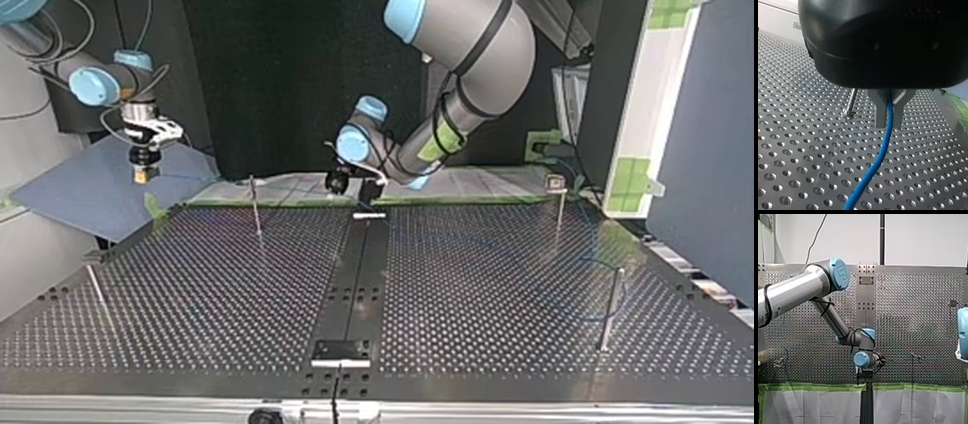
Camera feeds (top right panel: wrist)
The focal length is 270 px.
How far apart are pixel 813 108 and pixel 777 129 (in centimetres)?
8.5

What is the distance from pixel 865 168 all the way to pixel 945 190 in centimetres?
8.7

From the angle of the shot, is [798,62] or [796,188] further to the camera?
[798,62]

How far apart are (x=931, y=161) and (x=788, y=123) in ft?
0.573

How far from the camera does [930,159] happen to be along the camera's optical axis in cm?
32.7

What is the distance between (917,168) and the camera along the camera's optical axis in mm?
294

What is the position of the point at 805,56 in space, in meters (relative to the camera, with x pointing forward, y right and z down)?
(0.626, -0.132, -0.112)

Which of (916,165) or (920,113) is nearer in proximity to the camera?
(916,165)

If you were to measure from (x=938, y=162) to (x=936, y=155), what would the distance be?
0.017 meters

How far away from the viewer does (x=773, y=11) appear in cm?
117.7

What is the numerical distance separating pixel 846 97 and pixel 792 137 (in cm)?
17.8

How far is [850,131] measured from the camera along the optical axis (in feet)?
1.089

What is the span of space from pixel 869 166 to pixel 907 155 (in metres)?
0.064

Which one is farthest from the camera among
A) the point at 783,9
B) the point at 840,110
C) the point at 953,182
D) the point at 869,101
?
the point at 783,9

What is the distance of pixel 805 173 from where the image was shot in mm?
234

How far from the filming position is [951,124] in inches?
19.08

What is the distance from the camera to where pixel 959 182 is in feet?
0.973

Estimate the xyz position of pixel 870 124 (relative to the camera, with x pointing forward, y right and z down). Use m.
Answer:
(0.370, 0.010, 0.027)

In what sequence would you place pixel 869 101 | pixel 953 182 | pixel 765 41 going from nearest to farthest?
pixel 953 182, pixel 869 101, pixel 765 41

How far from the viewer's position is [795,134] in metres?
0.286

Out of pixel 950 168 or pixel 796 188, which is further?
pixel 950 168

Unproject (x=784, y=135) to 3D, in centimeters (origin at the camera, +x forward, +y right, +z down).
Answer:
(27.8, -8.1, 3.1)

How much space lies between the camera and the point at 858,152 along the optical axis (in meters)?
0.290
